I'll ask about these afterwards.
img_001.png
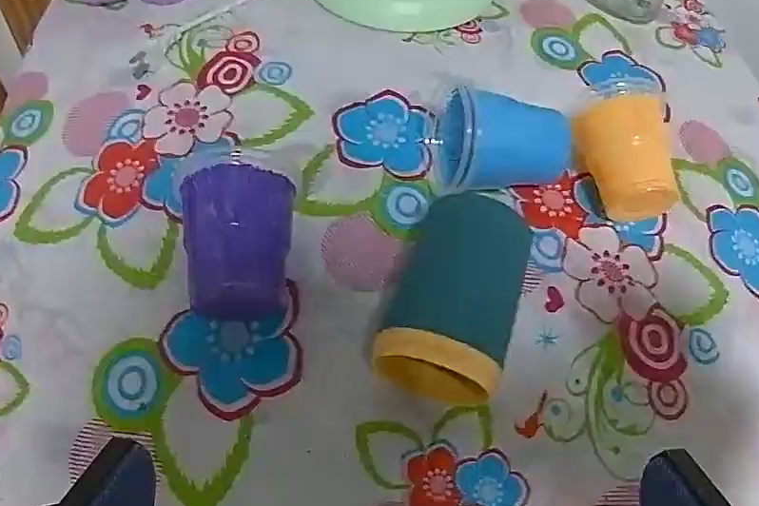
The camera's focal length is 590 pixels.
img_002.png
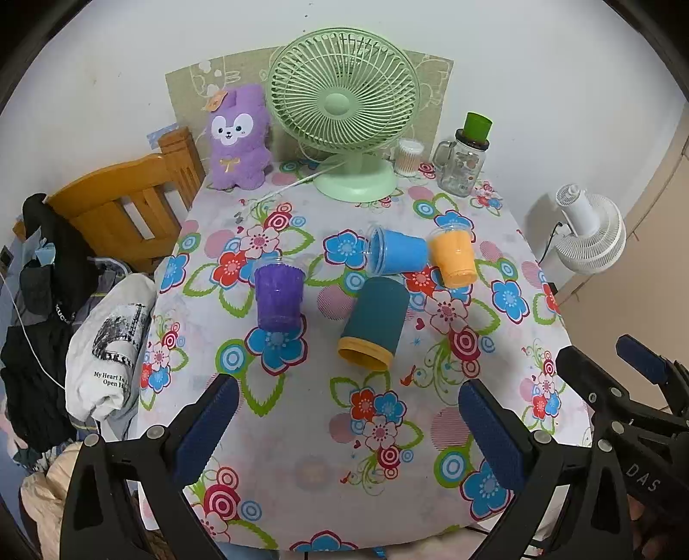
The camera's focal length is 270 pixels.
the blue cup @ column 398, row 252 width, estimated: 2.3 inches
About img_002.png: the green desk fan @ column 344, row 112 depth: 11.5 inches
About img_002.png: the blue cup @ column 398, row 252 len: 3.5 inches
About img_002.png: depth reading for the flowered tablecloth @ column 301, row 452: 10.7 inches
